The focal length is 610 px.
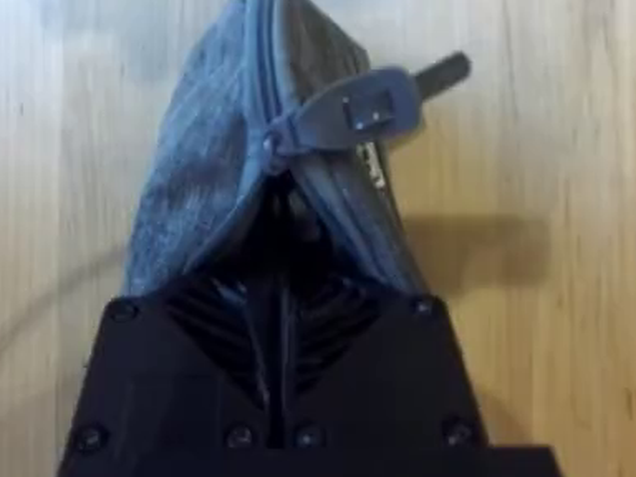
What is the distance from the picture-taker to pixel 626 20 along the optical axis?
0.263 metres

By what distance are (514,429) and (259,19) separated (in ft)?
0.625

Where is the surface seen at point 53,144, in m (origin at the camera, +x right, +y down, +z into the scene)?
(-0.111, -0.039, 0.246)

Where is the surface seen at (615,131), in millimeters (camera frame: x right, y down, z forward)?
(123, -45, 262)

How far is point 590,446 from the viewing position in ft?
0.851

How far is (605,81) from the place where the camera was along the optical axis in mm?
262

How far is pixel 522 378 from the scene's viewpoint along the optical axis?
258 millimetres

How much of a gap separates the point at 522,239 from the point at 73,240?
0.187 metres

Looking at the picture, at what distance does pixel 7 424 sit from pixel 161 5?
0.613 feet

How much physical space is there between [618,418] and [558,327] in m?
0.045

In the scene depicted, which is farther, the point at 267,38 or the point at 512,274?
the point at 512,274

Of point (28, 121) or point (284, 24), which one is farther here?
point (28, 121)

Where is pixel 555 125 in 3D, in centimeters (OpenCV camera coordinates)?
(9.8, -4.7, 26.0)

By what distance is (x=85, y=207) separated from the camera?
246 mm

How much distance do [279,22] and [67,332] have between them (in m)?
0.151

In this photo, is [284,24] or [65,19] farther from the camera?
[65,19]

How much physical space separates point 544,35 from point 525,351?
132 mm

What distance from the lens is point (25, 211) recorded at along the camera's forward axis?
24.5cm

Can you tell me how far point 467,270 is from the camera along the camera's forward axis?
0.257 metres

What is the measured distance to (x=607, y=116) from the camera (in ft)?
0.859

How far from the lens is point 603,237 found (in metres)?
0.261
